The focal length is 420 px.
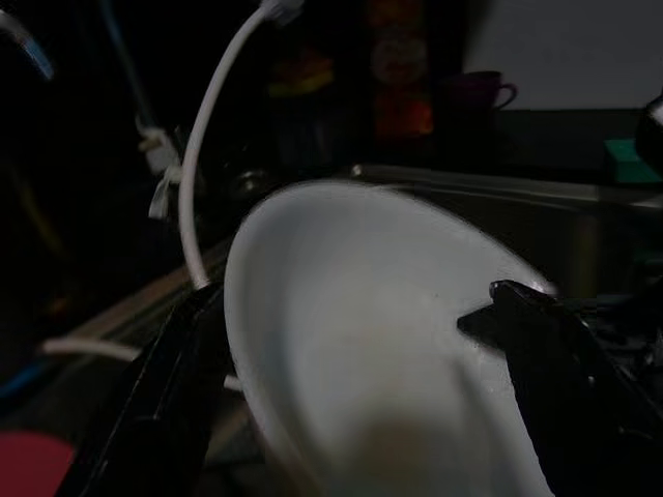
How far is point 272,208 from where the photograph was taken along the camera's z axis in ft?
0.407

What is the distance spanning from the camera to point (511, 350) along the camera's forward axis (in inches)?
3.74

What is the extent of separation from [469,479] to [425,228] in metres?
0.100

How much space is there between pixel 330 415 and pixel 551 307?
2.91 inches

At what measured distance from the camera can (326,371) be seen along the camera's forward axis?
0.459 feet

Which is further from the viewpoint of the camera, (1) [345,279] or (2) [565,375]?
(1) [345,279]

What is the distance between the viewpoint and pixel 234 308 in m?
0.091

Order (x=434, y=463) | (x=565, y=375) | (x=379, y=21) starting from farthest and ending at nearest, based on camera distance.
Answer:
(x=379, y=21), (x=434, y=463), (x=565, y=375)

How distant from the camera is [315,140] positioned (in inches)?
24.37

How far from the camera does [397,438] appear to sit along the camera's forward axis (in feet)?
0.445

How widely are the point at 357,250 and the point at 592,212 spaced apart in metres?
0.395

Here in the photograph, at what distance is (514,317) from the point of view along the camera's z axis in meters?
0.096

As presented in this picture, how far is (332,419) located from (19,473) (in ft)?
0.681

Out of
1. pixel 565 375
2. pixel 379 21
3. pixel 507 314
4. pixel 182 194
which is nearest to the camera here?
pixel 565 375

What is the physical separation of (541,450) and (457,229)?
0.124 m

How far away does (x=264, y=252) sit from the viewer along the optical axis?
0.391 feet

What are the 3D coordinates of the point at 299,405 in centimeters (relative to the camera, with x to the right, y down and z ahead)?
(-1.0, 4.6, 12.3)

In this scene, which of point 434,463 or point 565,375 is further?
point 434,463

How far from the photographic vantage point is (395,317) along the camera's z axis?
17.5cm

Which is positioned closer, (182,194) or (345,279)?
(345,279)

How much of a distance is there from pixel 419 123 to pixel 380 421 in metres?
0.588

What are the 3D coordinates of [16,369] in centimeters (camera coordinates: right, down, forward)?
(-25.8, 9.9, 33.8)

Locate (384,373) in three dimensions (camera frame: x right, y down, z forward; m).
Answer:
(0.018, 0.046, 0.154)
